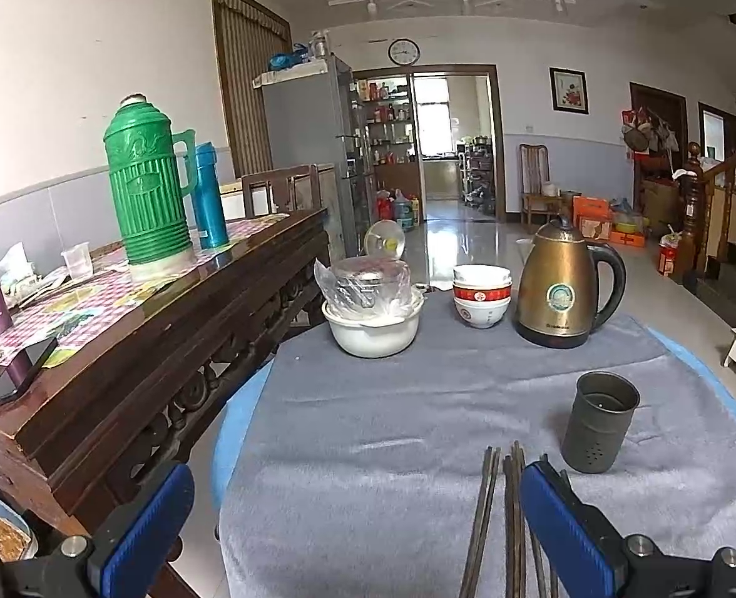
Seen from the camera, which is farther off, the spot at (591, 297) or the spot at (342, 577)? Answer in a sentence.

The more distant is the spot at (591, 297).

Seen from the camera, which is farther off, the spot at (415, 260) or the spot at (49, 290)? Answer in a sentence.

The more distant is the spot at (415, 260).

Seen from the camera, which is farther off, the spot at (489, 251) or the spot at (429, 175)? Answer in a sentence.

The more distant is the spot at (429, 175).

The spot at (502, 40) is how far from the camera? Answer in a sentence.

It's roughly 3.71 metres from the lens.

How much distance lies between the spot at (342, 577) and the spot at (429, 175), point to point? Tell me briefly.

Close to 5.07 metres.

